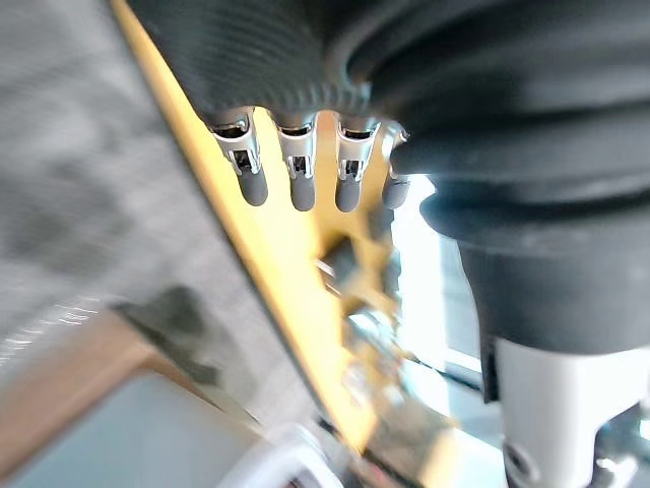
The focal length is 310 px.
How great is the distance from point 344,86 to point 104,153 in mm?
586

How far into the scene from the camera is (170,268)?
0.627 m

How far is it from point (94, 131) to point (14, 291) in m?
0.269

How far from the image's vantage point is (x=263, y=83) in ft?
0.236

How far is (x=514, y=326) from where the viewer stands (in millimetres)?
54

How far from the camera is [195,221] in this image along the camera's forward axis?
0.641 metres

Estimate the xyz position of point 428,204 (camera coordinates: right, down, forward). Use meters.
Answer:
(0.019, -0.010, 0.063)

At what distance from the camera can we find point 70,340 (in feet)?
1.704

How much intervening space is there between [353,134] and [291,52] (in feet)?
0.230

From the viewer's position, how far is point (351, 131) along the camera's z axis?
0.123 metres

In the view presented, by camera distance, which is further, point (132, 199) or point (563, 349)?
point (132, 199)

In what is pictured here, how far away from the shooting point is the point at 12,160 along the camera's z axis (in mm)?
421

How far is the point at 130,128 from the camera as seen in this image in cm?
51.8

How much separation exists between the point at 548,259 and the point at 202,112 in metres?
0.094

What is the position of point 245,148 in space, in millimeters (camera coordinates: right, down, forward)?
(-38, -44, 129)

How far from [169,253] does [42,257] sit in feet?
0.618

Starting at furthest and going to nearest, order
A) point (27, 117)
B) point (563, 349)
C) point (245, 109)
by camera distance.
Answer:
1. point (27, 117)
2. point (245, 109)
3. point (563, 349)

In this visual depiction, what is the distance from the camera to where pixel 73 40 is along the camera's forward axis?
437 millimetres

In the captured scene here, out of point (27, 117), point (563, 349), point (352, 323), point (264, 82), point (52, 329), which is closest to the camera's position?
point (563, 349)

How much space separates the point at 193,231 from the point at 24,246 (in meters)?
0.255

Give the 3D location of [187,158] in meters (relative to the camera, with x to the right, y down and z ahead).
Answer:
(-0.286, -0.186, 0.597)

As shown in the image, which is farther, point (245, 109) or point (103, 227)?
point (103, 227)

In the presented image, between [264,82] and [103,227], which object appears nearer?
[264,82]
